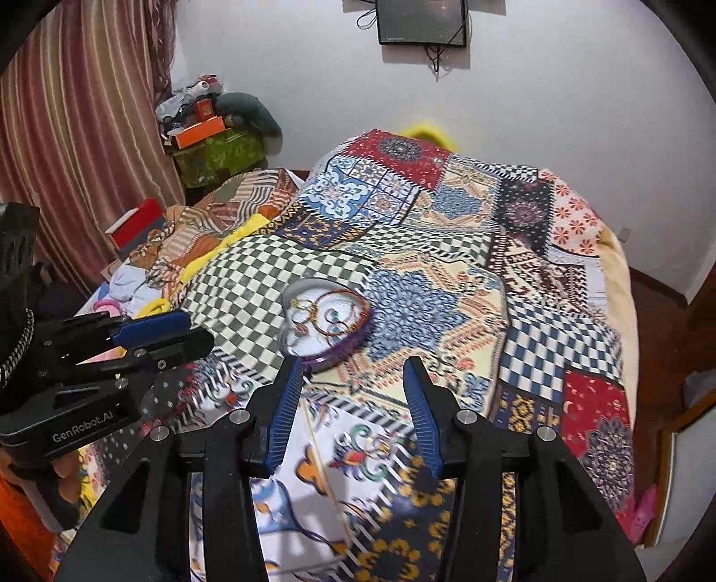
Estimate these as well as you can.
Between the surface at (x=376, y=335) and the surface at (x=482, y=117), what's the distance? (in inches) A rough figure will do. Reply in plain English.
Roughly 50 inches in a straight line.
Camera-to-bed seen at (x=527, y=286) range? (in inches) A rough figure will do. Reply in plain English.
About 13 inches from the camera.
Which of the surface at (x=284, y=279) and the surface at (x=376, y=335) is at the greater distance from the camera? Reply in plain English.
Probably the surface at (x=284, y=279).
